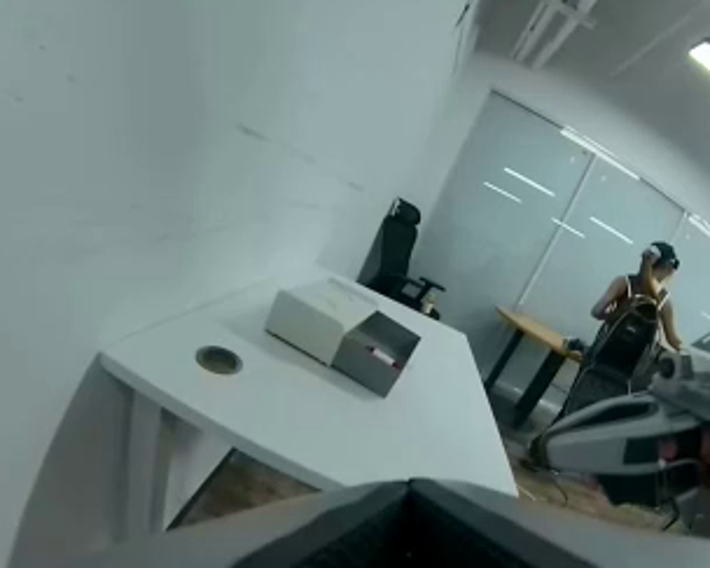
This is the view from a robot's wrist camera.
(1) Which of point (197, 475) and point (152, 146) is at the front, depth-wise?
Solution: That would be point (152, 146).
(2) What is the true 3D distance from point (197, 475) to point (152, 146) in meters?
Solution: That's roughly 0.9 m.
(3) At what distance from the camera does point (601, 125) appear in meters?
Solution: It's roughly 2.5 m from the lens.
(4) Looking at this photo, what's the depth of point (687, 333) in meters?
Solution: Close to 2.6 m.
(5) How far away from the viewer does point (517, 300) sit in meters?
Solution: 2.9 m.
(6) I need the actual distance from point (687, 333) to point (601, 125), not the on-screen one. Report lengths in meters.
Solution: Estimated: 2.2 m.
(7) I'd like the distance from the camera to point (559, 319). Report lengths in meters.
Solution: The depth is 2.9 m.
